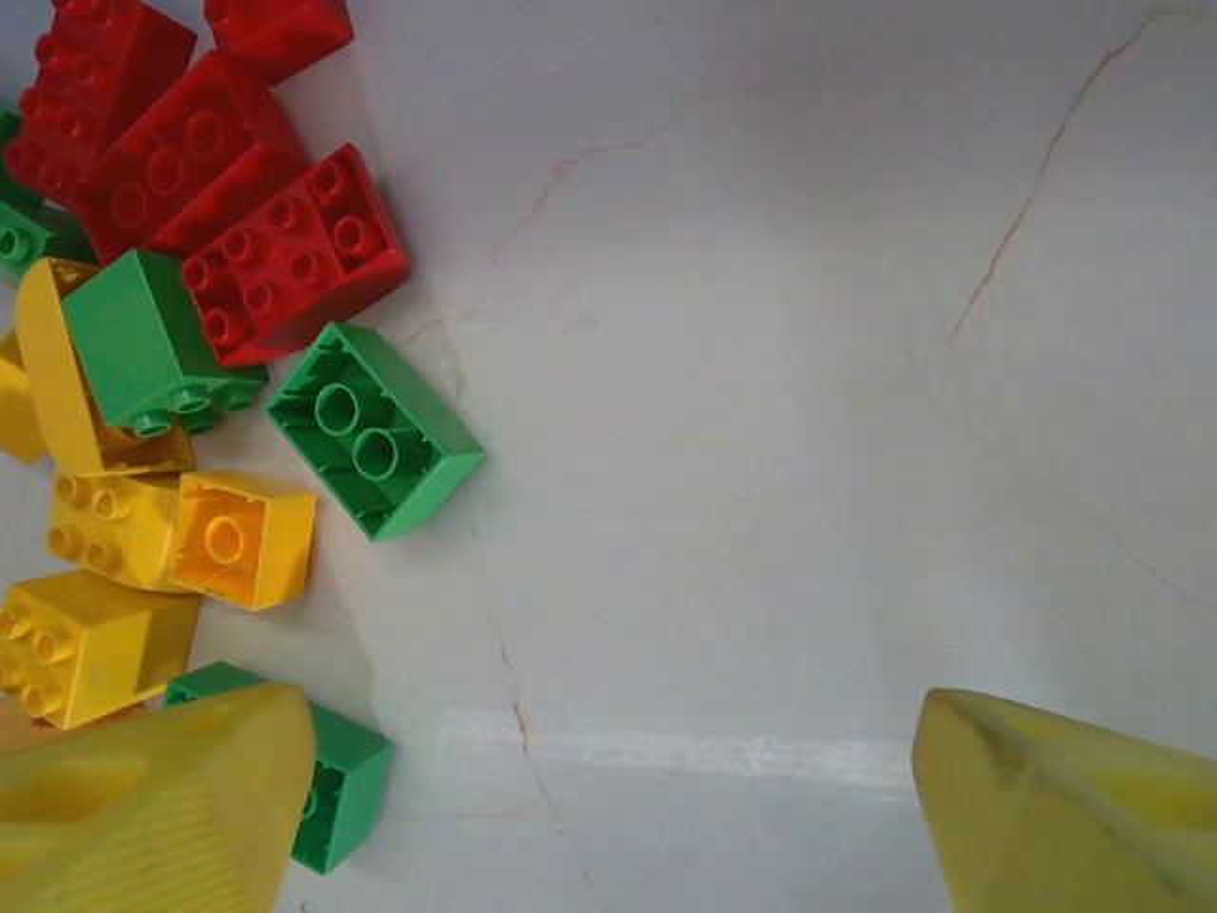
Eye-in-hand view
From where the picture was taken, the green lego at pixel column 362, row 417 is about 18.7 centimeters away.
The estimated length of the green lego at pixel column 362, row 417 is 5.1 centimeters.
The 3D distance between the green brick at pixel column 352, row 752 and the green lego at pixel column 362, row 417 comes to 9.1 centimeters.
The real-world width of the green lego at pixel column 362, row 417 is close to 3.5 centimeters.
